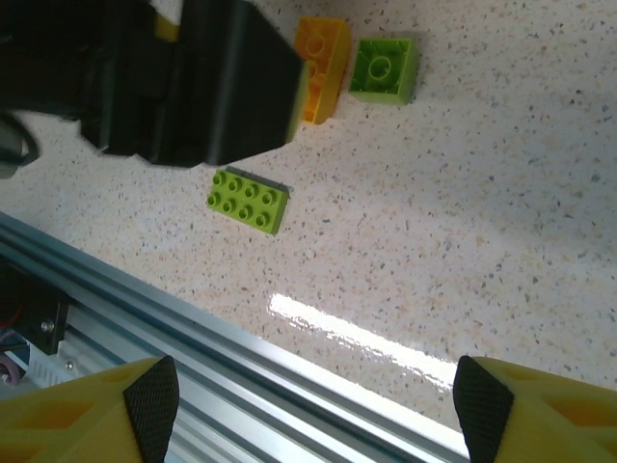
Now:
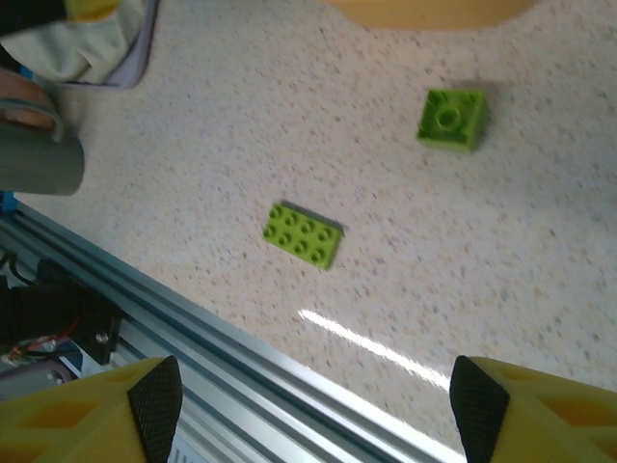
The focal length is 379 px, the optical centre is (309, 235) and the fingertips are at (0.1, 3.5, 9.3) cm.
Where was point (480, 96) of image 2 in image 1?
[409, 44]
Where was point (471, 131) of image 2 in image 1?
[403, 82]
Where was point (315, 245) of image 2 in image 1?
[260, 208]
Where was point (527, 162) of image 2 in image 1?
[466, 109]
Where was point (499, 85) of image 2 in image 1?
[436, 30]
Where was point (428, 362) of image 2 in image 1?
[376, 320]
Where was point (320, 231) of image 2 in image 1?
[265, 194]
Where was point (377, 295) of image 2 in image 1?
[324, 256]
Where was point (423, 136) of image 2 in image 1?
[357, 89]
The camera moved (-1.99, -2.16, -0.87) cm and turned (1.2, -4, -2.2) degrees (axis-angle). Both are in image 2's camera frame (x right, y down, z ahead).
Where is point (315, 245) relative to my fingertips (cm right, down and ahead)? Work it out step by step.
Match in image 1: (260, 208)
Lens distortion: small
Corrected for the turn = (260, 208) rotated by (-1.2, 4, 2.2) degrees = (288, 215)
Parallax in y = 215 - 245 = -30 px
Pixels from centre = 215 - 235 = -20 px
Depth = (focal length · move down - pixels from centre · move ahead) / parallax = (379 · (-2.16) - (-20) · (-0.87)) / (-30) = (-818.64 - 17.4) / (-30) = -836.04 / (-30) = 27.9 cm
Right of the camera = (x - centre x) · depth / focal length = (315 - 309) · 27.9 / 379 = 0.4 cm
Down from the camera = (y - centre y) · depth / focal length = (245 - 235) · 27.9 / 379 = 0.7 cm
From the fingertips = (right, down, depth) - fingertips = (0.4, 0.7, 27.9) - (0.1, 3.5, 9.3) = (0.3, -2.8, 18.6) cm
Between the fingers? no
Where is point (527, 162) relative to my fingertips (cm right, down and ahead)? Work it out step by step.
Match in image 1: (466, 109)
Lens distortion: small
Corrected for the turn = (466, 109) rotated by (-1.2, 4, 2.2) degrees = (502, 121)
Parallax in y = 121 - 162 = -41 px
Pixels from centre = 121 - 235 = -114 px
Depth = (focal length · move down - pixels from centre · move ahead) / parallax = (379 · (-2.16) - (-114) · (-0.87)) / (-41) = (-818.64 - 99.18) / (-41) = -917.82 / (-41) = 22.4 cm
Right of the camera = (x - centre x) · depth / focal length = (527 - 309) · 22.4 / 379 = 12.9 cm
Down from the camera = (y - centre y) · depth / focal length = (162 - 235) · 22.4 / 379 = -4.3 cm
From the fingertips = (right, down, depth) - fingertips = (12.9, -4.3, 22.4) - (0.1, 3.5, 9.3) = (12.8, -7.8, 13.1) cm
Between the fingers? no
